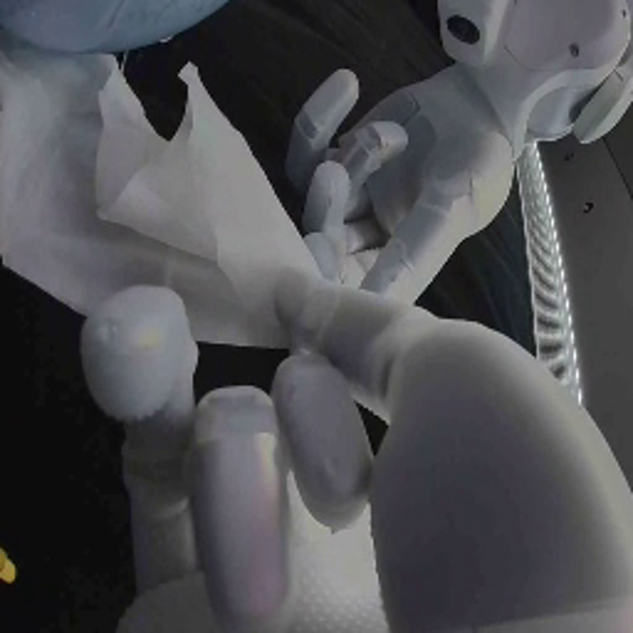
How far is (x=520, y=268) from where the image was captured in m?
1.701

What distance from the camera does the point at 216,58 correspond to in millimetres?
869

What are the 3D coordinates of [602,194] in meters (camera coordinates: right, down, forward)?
(1.698, -0.685, 1.517)

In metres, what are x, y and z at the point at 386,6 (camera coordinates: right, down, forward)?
(0.345, -1.540, 1.724)

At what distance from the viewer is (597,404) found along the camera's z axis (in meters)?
1.130

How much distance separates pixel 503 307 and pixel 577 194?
41.56 inches

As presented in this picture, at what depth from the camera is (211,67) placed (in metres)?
0.845

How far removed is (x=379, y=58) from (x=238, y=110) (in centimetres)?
92.1

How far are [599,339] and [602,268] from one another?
366 mm

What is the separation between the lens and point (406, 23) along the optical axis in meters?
1.811

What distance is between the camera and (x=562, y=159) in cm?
193.6

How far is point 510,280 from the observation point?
1559 mm

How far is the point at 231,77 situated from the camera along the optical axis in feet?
2.864

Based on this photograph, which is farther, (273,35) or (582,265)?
(582,265)

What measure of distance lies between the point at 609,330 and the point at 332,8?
5.916ft
